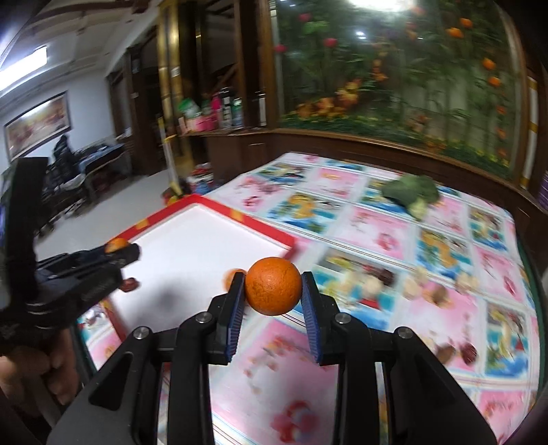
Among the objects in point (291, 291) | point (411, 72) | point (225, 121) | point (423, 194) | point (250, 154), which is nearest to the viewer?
point (291, 291)

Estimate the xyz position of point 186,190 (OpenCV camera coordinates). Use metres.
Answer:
(-0.938, -0.385, 2.178)

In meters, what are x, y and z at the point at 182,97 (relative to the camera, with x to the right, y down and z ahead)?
(-0.881, -1.266, 1.672)

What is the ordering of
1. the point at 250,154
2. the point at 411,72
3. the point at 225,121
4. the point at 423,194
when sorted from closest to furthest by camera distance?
the point at 423,194, the point at 411,72, the point at 250,154, the point at 225,121

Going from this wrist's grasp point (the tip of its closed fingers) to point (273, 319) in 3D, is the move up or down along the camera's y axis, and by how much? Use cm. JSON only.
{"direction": "down", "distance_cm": 7.0}

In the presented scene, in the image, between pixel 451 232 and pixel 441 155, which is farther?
pixel 441 155

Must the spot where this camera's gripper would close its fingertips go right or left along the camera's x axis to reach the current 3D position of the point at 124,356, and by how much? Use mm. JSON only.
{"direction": "left", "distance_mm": 50}

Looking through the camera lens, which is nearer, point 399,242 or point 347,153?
point 399,242

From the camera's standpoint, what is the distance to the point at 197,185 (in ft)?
5.615

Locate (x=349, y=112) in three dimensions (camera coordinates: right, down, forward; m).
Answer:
(0.495, -0.717, 1.128)

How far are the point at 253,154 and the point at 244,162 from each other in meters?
0.090

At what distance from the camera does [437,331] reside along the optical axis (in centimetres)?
17.0

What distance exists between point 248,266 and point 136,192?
10.456ft

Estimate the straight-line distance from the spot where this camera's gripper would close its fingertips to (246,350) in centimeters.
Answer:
11.5

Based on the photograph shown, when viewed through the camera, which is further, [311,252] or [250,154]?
[250,154]

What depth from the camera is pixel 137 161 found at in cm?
320.2

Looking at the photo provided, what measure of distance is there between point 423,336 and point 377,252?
0.154 meters

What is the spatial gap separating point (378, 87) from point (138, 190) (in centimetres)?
322.7

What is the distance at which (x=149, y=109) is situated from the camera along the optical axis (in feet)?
9.426

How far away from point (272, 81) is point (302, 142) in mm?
511

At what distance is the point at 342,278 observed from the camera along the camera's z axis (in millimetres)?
263

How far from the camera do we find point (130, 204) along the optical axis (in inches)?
92.05

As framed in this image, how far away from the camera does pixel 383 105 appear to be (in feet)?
3.261

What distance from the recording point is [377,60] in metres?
0.822

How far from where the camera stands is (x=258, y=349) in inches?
7.54

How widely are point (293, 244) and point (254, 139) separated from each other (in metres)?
1.367

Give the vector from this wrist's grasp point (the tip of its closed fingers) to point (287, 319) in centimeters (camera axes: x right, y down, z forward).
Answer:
(1.7, 7.0, 9.2)
